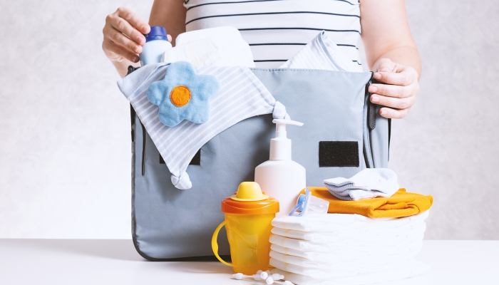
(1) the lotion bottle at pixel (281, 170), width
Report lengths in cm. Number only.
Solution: 7.0
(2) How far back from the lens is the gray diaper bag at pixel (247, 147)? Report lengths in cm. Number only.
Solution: 112.9
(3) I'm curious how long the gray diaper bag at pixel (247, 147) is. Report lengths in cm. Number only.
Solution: 40.2
